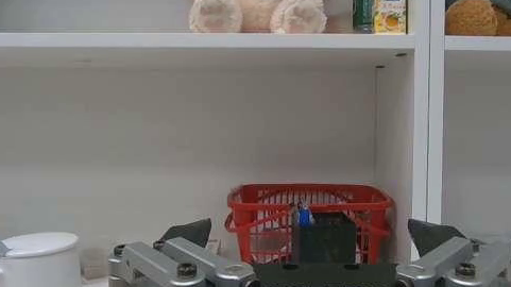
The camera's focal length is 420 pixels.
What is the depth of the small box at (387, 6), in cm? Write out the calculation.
Actual size ≈ 4.4 cm
Endpoints: (373, 6), (406, 6)
Apparent size = 406 - 373 = 33 px
Distance = focal length * actual size / apparent size = 420 * 4.4 / 33 = 56.0 cm
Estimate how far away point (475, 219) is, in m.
0.78
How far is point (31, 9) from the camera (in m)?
0.76
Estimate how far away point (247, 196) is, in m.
0.74
